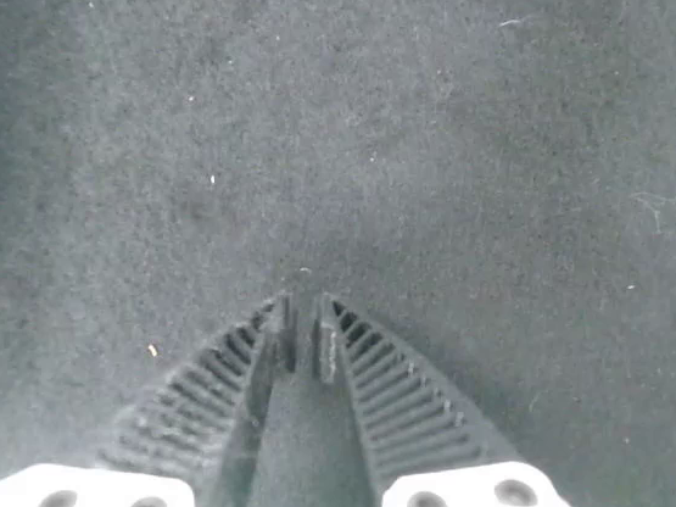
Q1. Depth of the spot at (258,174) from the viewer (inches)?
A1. 5.5 inches

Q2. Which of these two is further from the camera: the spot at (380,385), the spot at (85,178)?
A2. the spot at (85,178)

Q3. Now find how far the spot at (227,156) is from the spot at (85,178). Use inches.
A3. 1.4 inches

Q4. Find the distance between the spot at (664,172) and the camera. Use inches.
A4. 5.8 inches

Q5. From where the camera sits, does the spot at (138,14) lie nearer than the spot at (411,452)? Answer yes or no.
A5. no

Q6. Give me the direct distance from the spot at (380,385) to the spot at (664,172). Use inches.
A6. 3.9 inches

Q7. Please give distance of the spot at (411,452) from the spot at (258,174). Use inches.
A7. 3.1 inches

